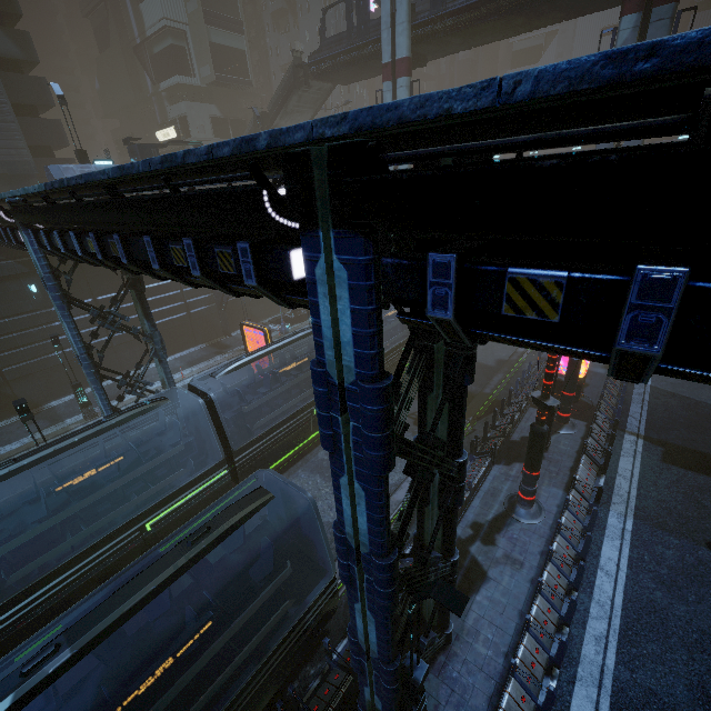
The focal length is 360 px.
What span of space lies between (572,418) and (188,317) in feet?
93.3

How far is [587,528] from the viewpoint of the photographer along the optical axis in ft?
41.0

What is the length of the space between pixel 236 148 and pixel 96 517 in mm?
15190

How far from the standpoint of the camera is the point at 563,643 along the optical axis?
877 centimetres

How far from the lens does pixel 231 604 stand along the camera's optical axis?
787 centimetres

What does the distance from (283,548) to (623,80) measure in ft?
35.1

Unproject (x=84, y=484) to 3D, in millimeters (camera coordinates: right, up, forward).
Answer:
(-8679, -4153, 11406)

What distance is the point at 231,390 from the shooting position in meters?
16.2

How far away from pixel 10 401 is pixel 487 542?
28279 millimetres

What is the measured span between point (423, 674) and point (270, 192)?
9359mm

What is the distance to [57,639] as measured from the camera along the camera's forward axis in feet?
19.8

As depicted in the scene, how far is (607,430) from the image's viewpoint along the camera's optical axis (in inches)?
667

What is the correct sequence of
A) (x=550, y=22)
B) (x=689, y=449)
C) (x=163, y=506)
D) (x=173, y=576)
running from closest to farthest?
(x=173, y=576)
(x=163, y=506)
(x=689, y=449)
(x=550, y=22)

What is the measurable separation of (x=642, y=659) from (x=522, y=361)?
19.3 m

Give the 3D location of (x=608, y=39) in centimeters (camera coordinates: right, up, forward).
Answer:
(4519, 5651, 6356)

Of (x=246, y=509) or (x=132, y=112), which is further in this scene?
(x=132, y=112)

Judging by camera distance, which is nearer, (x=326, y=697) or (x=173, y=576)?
(x=173, y=576)

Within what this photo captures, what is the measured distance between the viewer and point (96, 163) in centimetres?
2441

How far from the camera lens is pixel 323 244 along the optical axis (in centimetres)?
361

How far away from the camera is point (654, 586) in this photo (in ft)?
35.8

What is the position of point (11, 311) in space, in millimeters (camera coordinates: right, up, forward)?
(-20719, 2644, 21422)

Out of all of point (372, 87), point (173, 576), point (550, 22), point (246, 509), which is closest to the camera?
point (173, 576)
